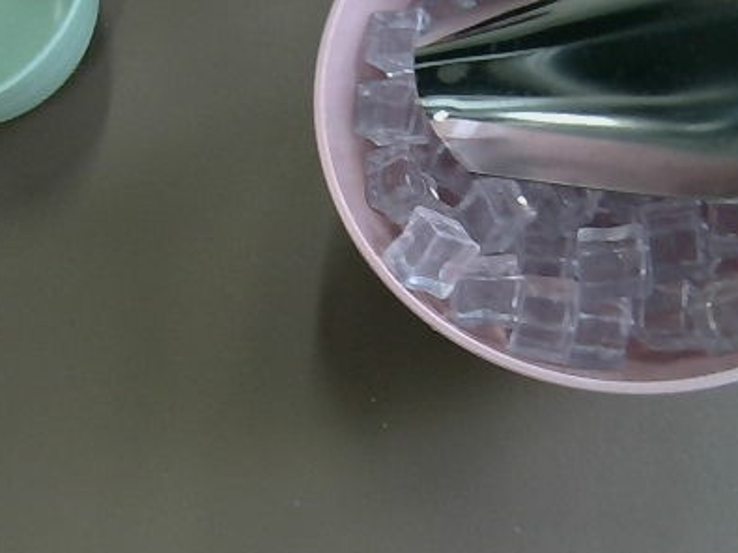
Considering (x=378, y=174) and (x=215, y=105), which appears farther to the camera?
(x=215, y=105)

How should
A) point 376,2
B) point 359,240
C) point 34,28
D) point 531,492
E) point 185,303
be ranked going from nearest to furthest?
point 359,240, point 376,2, point 531,492, point 185,303, point 34,28

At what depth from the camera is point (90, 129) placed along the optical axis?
399 mm

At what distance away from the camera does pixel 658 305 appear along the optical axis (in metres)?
0.293

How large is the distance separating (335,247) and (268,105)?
0.075 m

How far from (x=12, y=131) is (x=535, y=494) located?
28.6 cm

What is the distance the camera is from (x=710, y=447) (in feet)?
1.131

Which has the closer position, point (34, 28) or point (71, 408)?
point (71, 408)

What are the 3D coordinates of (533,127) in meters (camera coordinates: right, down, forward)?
(0.044, -0.040, 0.237)

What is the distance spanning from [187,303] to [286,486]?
9.1cm

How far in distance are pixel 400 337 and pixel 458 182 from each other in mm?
81

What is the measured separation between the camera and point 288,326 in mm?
369

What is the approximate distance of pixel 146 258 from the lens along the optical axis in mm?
381

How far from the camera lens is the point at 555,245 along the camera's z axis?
1.009 ft

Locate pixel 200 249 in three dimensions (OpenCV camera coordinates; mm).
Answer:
(-75, -12, 380)

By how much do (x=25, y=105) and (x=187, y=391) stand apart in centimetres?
14.7

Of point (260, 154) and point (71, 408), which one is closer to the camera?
point (71, 408)

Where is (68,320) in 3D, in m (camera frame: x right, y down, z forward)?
(-0.133, 0.019, 0.376)

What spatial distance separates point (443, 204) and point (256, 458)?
0.437 ft

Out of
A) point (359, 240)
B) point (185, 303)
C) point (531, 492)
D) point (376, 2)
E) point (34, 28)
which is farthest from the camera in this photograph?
point (34, 28)

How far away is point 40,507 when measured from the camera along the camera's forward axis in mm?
356

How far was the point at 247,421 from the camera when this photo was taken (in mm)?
359

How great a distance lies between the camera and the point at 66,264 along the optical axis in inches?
15.07
